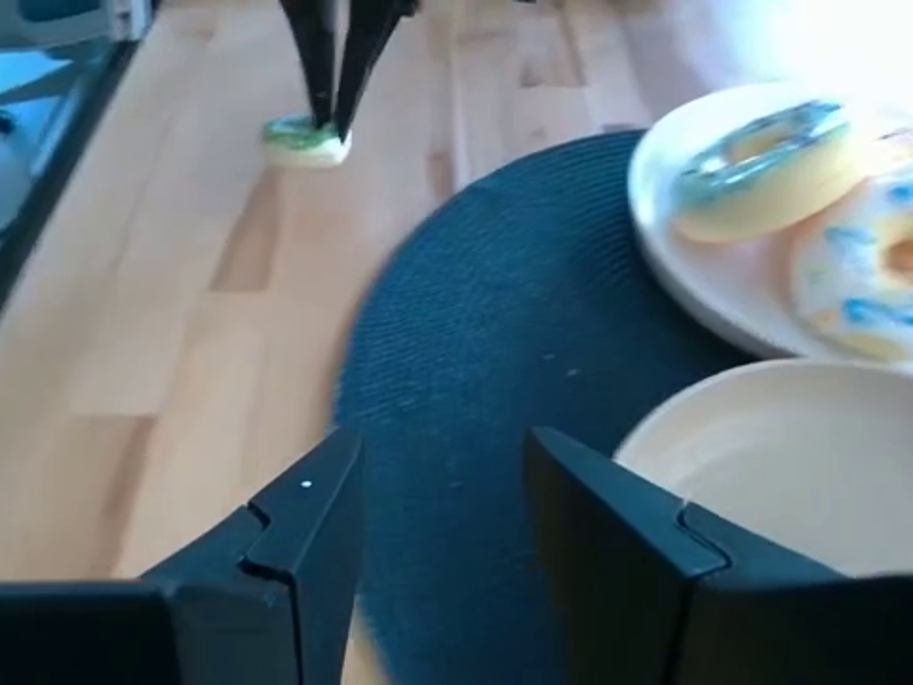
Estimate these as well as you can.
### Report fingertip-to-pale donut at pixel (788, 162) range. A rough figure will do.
9 in

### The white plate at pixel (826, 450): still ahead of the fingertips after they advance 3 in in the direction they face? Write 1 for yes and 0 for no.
1

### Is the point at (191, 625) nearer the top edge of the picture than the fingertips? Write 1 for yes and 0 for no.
0

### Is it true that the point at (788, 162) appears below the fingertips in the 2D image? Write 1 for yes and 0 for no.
0

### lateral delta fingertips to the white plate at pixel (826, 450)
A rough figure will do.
6 in to the right

